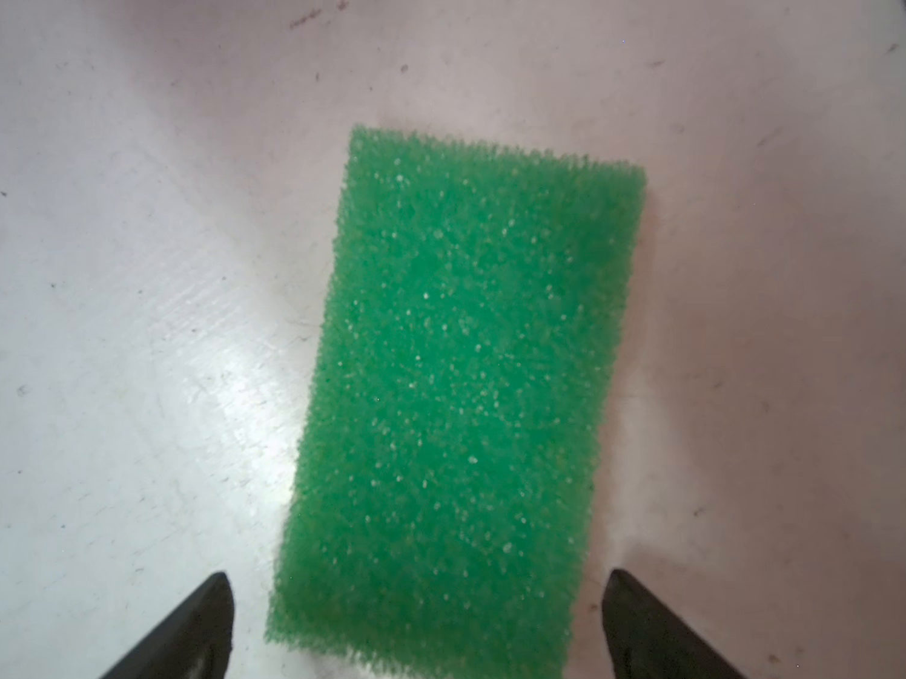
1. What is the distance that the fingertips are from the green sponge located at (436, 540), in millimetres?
The green sponge located at (436, 540) is 16 mm away.
